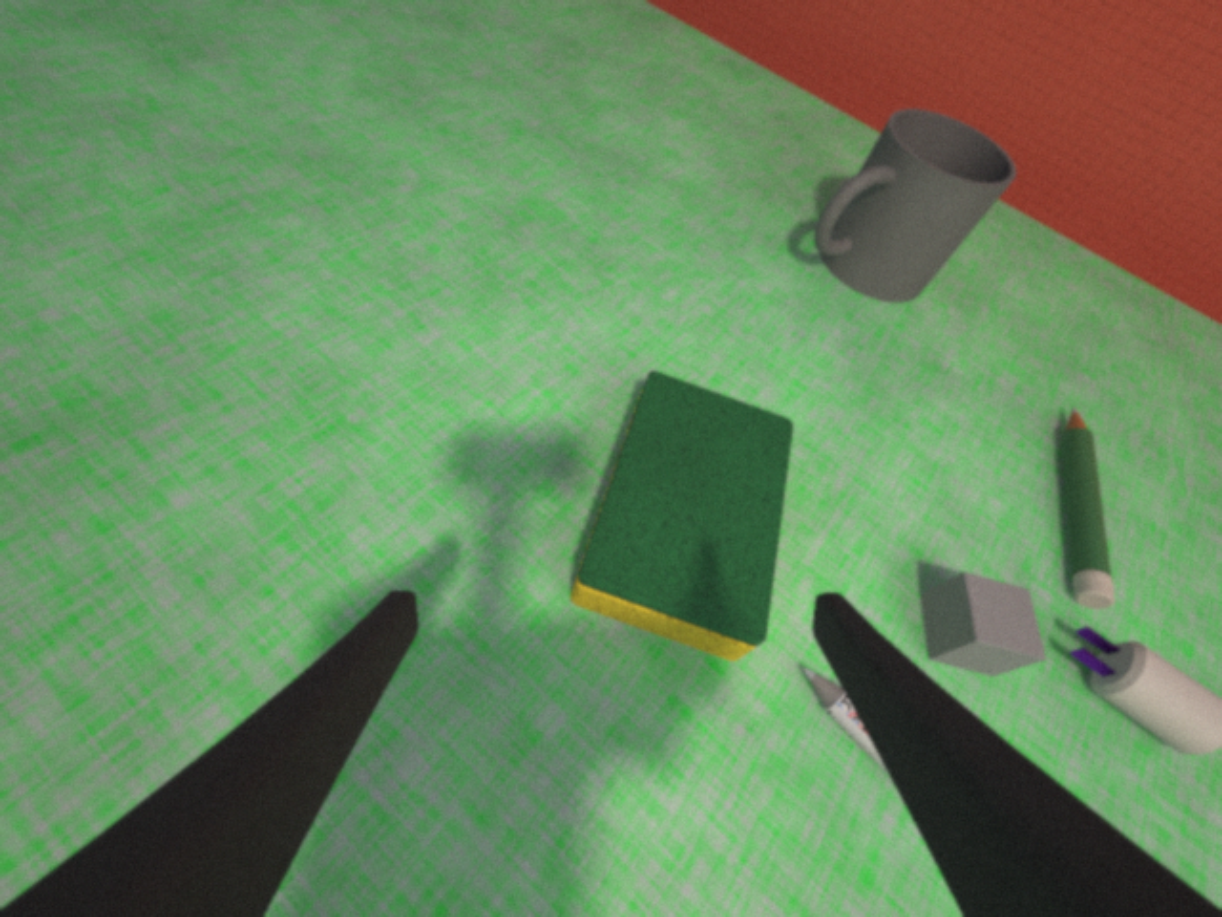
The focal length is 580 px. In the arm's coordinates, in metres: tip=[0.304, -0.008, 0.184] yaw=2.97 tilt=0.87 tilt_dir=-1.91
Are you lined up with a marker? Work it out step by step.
Marker: at (1085, 516)
Where the gripper would land if it went straight down: (562, 698)
Offset right in the picture ≈ 0.266 m
Offset up in the picture ≈ 0.099 m
Picture right, in the arm's axes = (cos(yaw), sin(yaw)) = (cos(2.97), sin(2.97)) = (-0.985, 0.171)
Picture up, in the arm's axes = (-sin(yaw), cos(yaw)) = (-0.171, -0.985)
Move = offset right × picture right + offset up × picture up = 0.266 × (-0.985, 0.171) + 0.099 × (-0.171, -0.985) = (-0.279, -0.052) m
New position = tip + move = (0.304, -0.008) + (-0.279, -0.052) = (0.025, -0.060) m
Length of the move = √((-0.279)² + (-0.052)²) = 0.284 m
Lined up (within 0.02 m)? 0.284 ≥ 0.02, so no
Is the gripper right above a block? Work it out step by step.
Block: at (982, 625)
Where the gripper would land if it went straight down: (562, 698)
Offset right in the picture ≈ 0.163 m
Offset up in the picture ≈ 0.029 m
Picture right, in the arm's axes = (cos(yaw), sin(yaw)) = (cos(2.97), sin(2.97)) = (-0.985, 0.171)
Picture up, in the arm's axes = (-sin(yaw), cos(yaw)) = (-0.171, -0.985)
Move = offset right × picture right + offset up × picture up = 0.163 × (-0.985, 0.171) + 0.029 × (-0.171, -0.985) = (-0.166, -0.001) m
New position = tip + move = (0.304, -0.008) + (-0.166, -0.001) = (0.138, -0.009) m
Length of the move = √((-0.166)² + (-0.001)²) = 0.166 m
Lined up (within 0.02 m)? 0.166 ≥ 0.02, so no
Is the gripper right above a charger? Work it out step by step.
Charger: at (1154, 694)
Where the gripper would land if it went straight down: (562, 698)
Offset right in the picture ≈ 0.242 m
Offset up in the picture ≈ 0.008 m
Picture right, in the arm's axes = (cos(yaw), sin(yaw)) = (cos(2.97), sin(2.97)) = (-0.985, 0.171)
Picture up, in the arm's axes = (-sin(yaw), cos(yaw)) = (-0.171, -0.985)
Move = offset right × picture right + offset up × picture up = 0.242 × (-0.985, 0.171) + 0.008 × (-0.171, -0.985) = (-0.240, 0.034) m
New position = tip + move = (0.304, -0.008) + (-0.240, 0.034) = (0.064, 0.026) m
Length of the move = √((-0.240)² + 0.034²) = 0.242 m
Lined up (within 0.02 m)? 0.242 ≥ 0.02, so no
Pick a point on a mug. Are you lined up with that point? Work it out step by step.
Mug: at (911, 205)
Where the gripper would land if it went straight down: (562, 698)
Offset right in the picture ≈ 0.183 m
Offset up in the picture ≈ 0.268 m
Picture right, in the arm's axes = (cos(yaw), sin(yaw)) = (cos(2.97), sin(2.97)) = (-0.985, 0.171)
Picture up, in the arm's axes = (-sin(yaw), cos(yaw)) = (-0.171, -0.985)
Move = offset right × picture right + offset up × picture up = 0.183 × (-0.985, 0.171) + 0.268 × (-0.171, -0.985) = (-0.226, -0.233) m
New position = tip + move = (0.304, -0.008) + (-0.226, -0.233) = (0.078, -0.241) m
Length of the move = √((-0.226)² + (-0.233)²) = 0.325 m
Lined up (within 0.02 m)? 0.325 ≥ 0.02, so no
